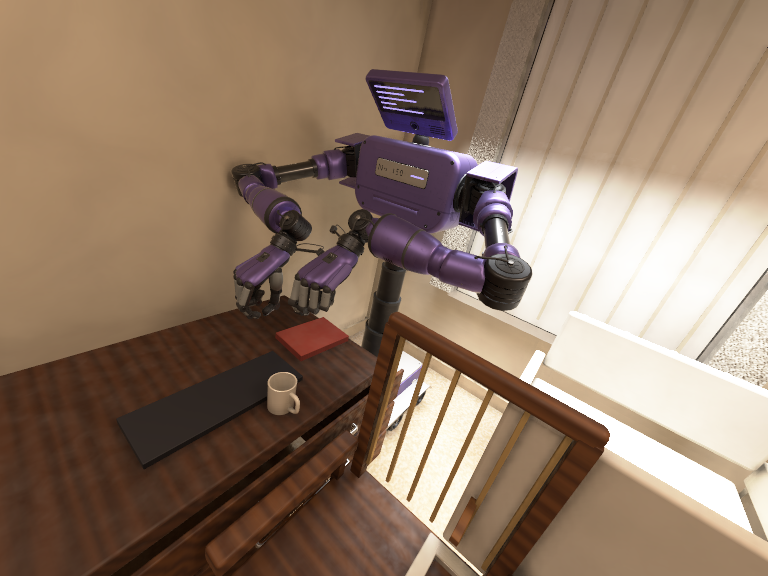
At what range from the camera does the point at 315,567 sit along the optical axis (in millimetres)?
790

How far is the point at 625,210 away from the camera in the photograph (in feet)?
4.796

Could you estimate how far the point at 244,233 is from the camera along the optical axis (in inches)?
59.26

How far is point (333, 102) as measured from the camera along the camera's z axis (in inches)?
62.84

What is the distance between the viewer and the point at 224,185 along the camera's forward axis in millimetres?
1339

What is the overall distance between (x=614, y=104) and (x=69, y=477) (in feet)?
7.247

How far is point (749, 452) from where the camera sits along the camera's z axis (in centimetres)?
123.7

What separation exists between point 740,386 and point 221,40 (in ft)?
7.767

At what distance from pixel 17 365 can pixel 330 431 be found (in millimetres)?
1096

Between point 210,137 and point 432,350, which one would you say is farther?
point 210,137

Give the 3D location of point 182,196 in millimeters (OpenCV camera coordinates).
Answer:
(-802, -364, 1230)

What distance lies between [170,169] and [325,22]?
3.129ft

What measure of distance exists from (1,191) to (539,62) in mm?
2138

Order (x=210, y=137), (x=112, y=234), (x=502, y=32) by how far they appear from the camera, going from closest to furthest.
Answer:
(x=112, y=234) → (x=210, y=137) → (x=502, y=32)

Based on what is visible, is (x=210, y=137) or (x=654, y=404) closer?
(x=210, y=137)

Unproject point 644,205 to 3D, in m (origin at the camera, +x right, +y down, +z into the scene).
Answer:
(1.195, -0.378, 1.417)

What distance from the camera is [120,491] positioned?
0.612 m

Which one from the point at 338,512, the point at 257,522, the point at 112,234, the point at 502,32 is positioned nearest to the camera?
the point at 257,522

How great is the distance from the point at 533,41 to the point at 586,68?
0.291m

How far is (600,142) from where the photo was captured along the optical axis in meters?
1.461

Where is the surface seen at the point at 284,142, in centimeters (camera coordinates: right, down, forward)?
(-47.5, -69.5, 147.5)

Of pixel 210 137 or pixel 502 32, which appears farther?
pixel 502 32

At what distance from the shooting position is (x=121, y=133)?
1.015 metres
